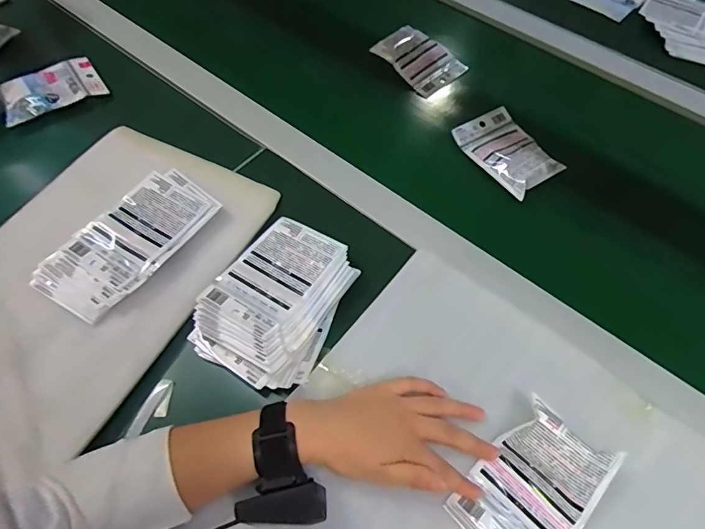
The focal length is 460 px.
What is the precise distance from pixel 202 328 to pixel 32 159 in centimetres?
44.1

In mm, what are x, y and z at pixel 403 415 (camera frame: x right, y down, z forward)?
(47, 136, 409)

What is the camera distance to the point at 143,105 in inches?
28.30

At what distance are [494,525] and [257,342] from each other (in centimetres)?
26.8

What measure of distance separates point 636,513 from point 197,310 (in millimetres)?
449

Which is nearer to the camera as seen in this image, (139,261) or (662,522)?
(662,522)

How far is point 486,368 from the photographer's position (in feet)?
1.538

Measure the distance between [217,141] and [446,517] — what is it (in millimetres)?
661

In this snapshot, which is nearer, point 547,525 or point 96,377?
point 547,525

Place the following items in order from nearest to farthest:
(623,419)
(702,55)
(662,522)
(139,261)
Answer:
1. (662,522)
2. (623,419)
3. (139,261)
4. (702,55)

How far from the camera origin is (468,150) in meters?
0.606

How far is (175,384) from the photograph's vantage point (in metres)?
0.475

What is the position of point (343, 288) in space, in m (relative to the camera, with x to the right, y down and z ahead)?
(-0.008, 0.026, 0.499)

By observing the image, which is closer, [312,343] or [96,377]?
[312,343]

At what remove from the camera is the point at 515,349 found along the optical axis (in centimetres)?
47.3

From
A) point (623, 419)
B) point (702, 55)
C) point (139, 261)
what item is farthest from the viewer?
point (702, 55)

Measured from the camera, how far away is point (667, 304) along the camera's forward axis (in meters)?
0.724

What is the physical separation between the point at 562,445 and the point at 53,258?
21.71 inches

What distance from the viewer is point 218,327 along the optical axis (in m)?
0.466

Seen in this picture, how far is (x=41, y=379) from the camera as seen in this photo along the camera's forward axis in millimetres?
528

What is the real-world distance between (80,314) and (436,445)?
0.382 metres

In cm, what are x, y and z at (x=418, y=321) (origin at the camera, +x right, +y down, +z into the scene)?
(7.3, 6.2, 49.7)

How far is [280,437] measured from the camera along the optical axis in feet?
1.248
